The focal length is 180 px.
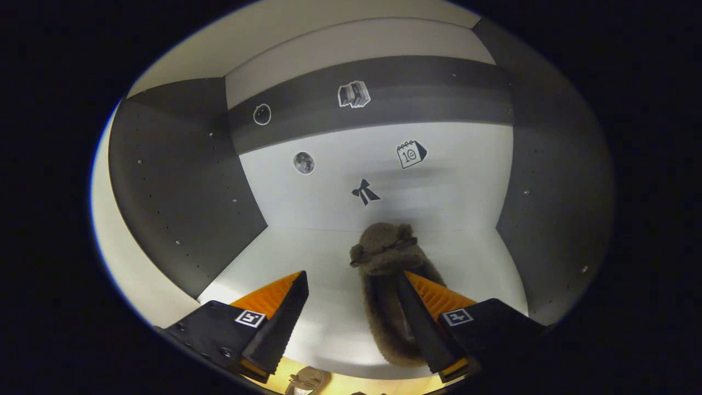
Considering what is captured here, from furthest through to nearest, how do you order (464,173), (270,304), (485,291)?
1. (464,173)
2. (485,291)
3. (270,304)

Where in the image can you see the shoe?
[386, 296]

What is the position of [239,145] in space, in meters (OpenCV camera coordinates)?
(-0.234, -0.134, 0.292)

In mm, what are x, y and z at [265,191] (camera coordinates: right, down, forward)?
(-185, -26, 341)

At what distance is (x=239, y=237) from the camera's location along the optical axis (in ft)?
1.02

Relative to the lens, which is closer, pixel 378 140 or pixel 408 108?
pixel 408 108

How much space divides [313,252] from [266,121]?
0.28m

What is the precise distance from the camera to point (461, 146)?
202mm

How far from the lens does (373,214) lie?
0.30 meters

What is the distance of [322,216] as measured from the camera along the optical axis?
13.14 inches

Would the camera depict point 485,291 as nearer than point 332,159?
Yes

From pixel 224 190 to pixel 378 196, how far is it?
0.972 ft

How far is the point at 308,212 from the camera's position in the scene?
1.108 ft

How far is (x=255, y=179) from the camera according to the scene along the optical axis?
1.081 feet

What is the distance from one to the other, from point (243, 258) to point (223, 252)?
46 millimetres

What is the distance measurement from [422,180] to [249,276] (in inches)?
13.43

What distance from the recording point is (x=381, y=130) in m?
0.23

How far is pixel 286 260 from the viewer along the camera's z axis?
0.28 meters
